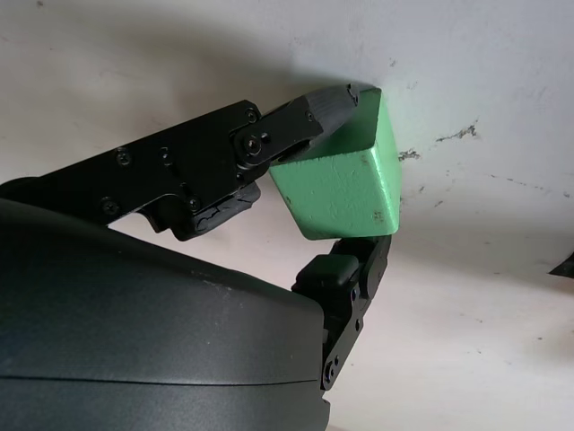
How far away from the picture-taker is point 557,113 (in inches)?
6.10

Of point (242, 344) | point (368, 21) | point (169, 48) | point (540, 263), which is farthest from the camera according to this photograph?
point (540, 263)

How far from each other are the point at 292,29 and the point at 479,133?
0.101 m

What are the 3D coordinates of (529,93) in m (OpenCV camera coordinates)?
(0.103, -0.053, 0.152)

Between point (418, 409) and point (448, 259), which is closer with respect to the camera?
point (448, 259)

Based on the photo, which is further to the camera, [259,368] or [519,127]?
[519,127]

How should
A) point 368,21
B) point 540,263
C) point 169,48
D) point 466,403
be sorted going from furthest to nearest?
point 466,403
point 540,263
point 169,48
point 368,21

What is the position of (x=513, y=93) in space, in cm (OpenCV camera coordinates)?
(9.6, -5.4, 15.4)

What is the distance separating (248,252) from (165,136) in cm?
20.4

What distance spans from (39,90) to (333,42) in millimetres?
189

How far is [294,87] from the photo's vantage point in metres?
0.178

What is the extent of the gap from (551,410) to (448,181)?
300mm

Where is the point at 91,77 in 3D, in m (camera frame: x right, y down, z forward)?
(-0.119, -0.081, 0.204)

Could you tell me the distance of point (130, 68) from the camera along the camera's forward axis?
0.194m

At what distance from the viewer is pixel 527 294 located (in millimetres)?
237

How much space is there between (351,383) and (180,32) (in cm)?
39.6

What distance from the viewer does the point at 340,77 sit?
0.168m

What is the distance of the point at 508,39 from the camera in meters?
0.141

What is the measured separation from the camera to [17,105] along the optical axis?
0.235m

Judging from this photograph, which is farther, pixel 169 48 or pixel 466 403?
pixel 466 403

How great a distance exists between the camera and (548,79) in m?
0.147

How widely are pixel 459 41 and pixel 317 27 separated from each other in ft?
0.199

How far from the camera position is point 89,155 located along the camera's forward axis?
0.252 m
